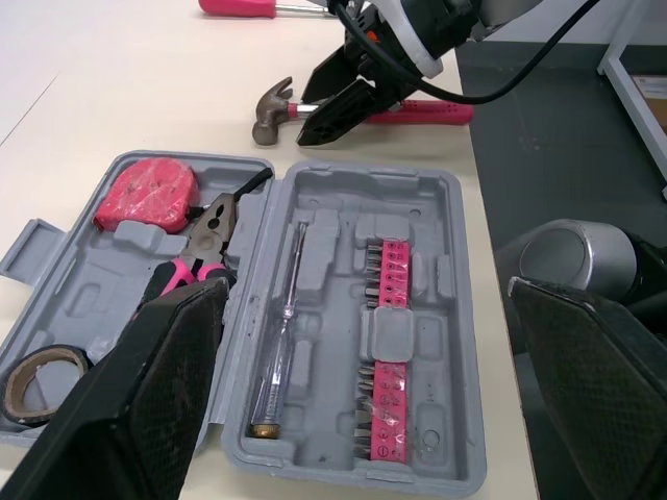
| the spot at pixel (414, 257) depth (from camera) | 24.3 cm |
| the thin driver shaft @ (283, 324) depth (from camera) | 22.3 cm |
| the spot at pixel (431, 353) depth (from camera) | 21.8 cm |
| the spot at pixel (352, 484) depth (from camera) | 17.3 cm |
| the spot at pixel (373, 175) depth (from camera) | 27.8 cm |
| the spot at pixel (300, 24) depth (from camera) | 44.2 cm |
